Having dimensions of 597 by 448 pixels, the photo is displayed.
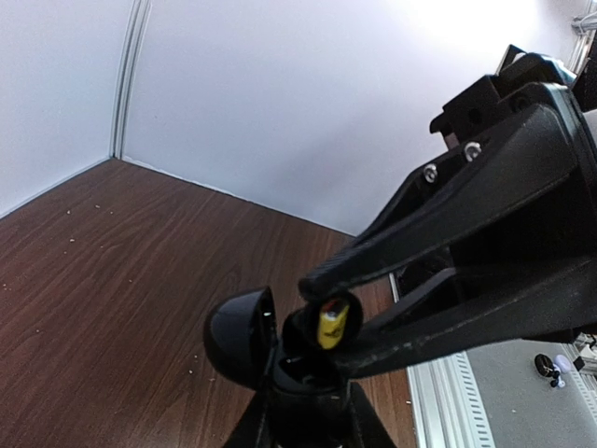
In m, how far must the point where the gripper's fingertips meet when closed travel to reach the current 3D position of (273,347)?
0.030

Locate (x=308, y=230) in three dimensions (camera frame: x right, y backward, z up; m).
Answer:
(0.004, -0.667, 0.008)

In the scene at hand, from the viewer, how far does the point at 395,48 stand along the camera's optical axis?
1.862 feet

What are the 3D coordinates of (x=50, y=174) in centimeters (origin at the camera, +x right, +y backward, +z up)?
(-53.6, -50.0, 12.5)

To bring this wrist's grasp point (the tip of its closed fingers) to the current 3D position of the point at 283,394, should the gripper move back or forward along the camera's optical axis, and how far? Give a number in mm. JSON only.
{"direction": "back", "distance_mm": 30}

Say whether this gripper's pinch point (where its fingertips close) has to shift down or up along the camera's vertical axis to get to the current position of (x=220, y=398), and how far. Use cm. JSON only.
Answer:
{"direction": "down", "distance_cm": 11.9}

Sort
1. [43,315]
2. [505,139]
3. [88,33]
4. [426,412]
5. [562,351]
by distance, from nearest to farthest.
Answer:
[505,139] < [43,315] < [426,412] < [88,33] < [562,351]

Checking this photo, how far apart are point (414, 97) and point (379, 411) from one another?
1.968 ft

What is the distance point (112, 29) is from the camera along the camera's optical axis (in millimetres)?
505

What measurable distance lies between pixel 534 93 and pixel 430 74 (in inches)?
25.03

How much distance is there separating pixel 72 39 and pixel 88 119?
200 millimetres

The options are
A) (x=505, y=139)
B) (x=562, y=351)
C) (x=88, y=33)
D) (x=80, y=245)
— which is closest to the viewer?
(x=505, y=139)

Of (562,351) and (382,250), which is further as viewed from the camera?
(562,351)

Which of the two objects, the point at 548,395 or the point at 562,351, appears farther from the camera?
the point at 562,351

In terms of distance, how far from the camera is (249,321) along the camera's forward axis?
0.071 m

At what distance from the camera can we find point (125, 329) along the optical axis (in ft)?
1.037

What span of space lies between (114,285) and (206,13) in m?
0.596

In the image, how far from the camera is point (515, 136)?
0.197 feet

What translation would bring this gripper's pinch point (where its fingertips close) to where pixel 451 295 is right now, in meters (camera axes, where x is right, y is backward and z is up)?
(0.048, -0.004, 0.032)

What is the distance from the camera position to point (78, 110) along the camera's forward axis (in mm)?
520

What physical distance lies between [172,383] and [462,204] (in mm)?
327

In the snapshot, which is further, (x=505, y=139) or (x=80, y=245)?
(x=80, y=245)

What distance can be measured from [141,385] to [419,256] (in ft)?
1.051

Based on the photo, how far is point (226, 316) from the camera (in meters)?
0.073

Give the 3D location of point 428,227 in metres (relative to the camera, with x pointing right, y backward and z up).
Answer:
(0.025, -0.062, 0.001)

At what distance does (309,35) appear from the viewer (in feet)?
1.884

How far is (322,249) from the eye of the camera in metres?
0.618
